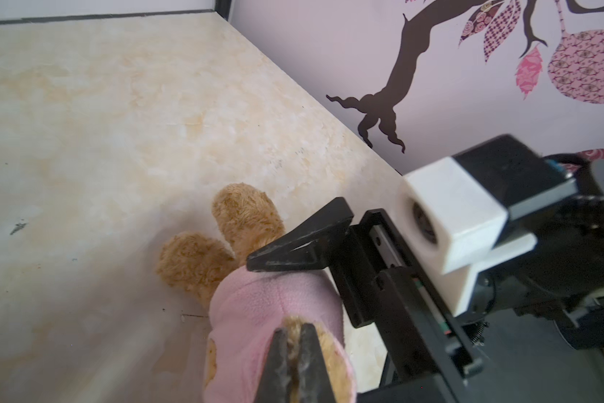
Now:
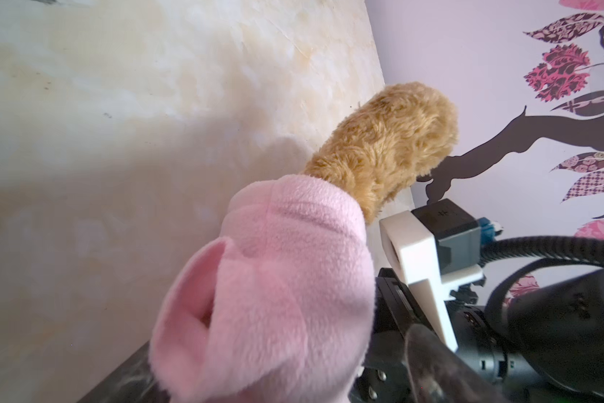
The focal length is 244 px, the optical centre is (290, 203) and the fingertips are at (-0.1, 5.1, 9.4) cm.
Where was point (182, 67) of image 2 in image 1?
[106, 203]
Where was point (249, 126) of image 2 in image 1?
[168, 203]
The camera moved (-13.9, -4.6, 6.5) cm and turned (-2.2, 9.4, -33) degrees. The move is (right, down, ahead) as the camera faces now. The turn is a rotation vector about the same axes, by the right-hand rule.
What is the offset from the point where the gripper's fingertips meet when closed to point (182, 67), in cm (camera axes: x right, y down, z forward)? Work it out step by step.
Same point in image 1: (106, 203)
Lens distortion: small
Corrected for the turn = (106, 203) rotated by (2.2, -9.4, 33) degrees = (73, 65)
Shift in x = 73 - 182 = -109 px
Pixels from centre = 73 - 290 = -217 px
Depth = (focal length * move right - pixels from centre * move ahead) / shift = (244 * (-13.9) - (-217) * 6.5) / (-109) = (-3391.6 - (-1410.5)) / (-109) = -1981.1 / (-109) = 18.2 cm
Right of the camera: about -8.1 cm
Down from the camera: about -9.5 cm
From the fingertips = (right, down, depth) - fingertips = (-8.1, -9.5, 18.2) - (-0.1, 5.1, 9.4) = (-8.0, -14.6, 8.8) cm
Between the fingers? no
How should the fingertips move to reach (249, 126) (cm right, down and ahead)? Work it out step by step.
Same point in image 1: (168, 203)
Lens distortion: small
Corrected for the turn = (168, 203) rotated by (2.2, -9.4, 33) degrees = (140, 108)
Shift in x = 140 - 249 = -109 px
Pixels from centre = 140 - 290 = -150 px
Depth = (focal length * move right - pixels from centre * move ahead) / shift = (244 * (-13.9) - (-150) * 6.5) / (-109) = (-3391.6 - (-975)) / (-109) = -2416.6 / (-109) = 22.2 cm
Right of the camera: about -3.8 cm
Down from the camera: about -6.5 cm
From the fingertips = (right, down, depth) - fingertips = (-3.8, -6.5, 22.2) - (-0.1, 5.1, 9.4) = (-3.7, -11.6, 12.8) cm
Between the fingers? no
